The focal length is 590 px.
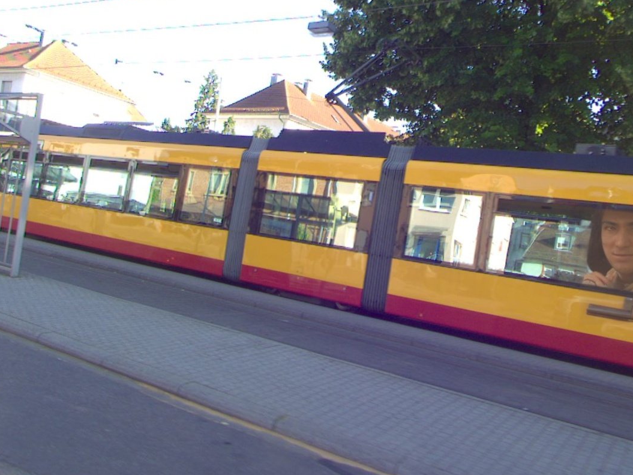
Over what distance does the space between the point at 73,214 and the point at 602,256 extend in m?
12.8

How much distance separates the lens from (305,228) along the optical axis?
14527 millimetres

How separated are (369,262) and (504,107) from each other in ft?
23.2

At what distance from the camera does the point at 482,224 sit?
9.77 meters

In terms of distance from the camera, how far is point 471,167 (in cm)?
1013

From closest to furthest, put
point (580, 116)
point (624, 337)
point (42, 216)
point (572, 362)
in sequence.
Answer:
point (624, 337) < point (572, 362) < point (580, 116) < point (42, 216)

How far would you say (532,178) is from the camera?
9.49m

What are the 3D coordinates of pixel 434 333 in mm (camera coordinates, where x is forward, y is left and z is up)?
(9875, -1977, -1539)

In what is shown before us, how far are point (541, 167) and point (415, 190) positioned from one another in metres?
2.19

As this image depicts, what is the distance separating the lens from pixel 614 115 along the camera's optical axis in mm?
13715

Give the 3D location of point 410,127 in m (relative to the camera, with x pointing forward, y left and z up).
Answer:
(16.90, -2.73, 3.05)

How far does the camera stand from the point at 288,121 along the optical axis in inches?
1957

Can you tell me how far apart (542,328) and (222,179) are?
970 cm

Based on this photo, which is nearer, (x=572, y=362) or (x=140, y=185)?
(x=572, y=362)

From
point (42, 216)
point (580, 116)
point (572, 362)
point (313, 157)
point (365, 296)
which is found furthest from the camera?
point (42, 216)

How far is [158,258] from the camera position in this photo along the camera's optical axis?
13.9 meters

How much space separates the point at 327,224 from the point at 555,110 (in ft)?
20.8

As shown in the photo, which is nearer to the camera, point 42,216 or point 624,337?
point 624,337

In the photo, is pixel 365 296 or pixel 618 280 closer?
pixel 618 280

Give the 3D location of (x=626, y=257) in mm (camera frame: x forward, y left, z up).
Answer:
(8653, -4578, -286)

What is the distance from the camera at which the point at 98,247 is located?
49.5ft

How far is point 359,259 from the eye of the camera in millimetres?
11048

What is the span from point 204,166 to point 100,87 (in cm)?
4527
